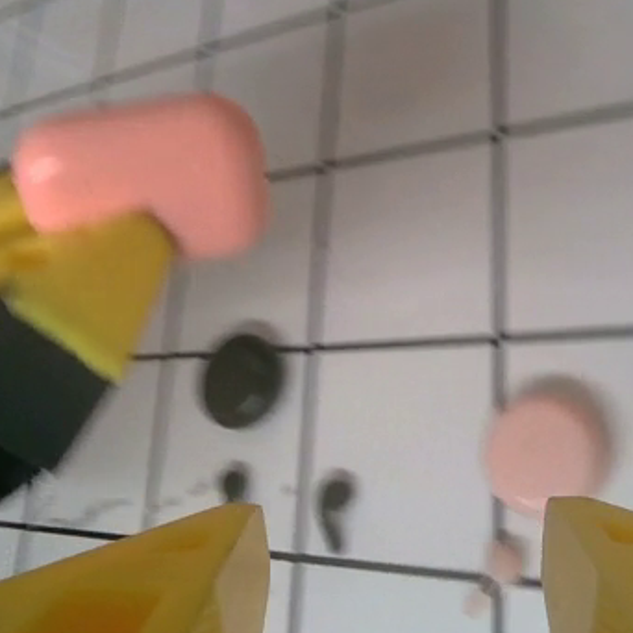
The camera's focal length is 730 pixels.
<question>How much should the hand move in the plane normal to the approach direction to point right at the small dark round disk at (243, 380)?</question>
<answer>left by 7.6 cm, down by 14.1 cm</answer>
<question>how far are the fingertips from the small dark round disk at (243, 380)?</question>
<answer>28.4 cm</answer>
